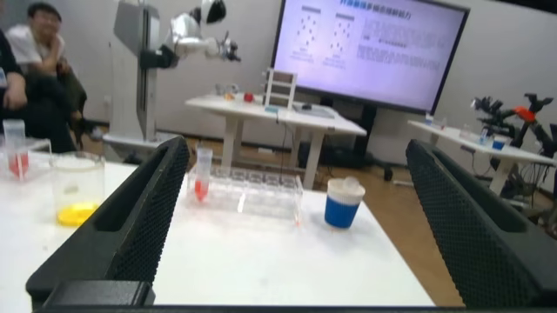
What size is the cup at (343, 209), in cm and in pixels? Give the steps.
Real size ≈ 11.0 cm
Endpoints: (342, 228), (347, 177)
Size in the image = √((347 − 342)² + (228 − 177)²) = 51 px
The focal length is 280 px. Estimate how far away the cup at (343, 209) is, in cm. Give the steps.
Depth = focal length × real size / size in the image = 280 × 11.0 / 51 = 60.4 cm
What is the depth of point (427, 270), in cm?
170.3
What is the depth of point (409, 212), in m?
2.481
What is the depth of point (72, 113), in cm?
222.2
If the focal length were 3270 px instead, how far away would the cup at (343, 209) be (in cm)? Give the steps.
Depth = focal length × real size / size in the image = 3270 × 11.0 / 51 = 705.3 cm
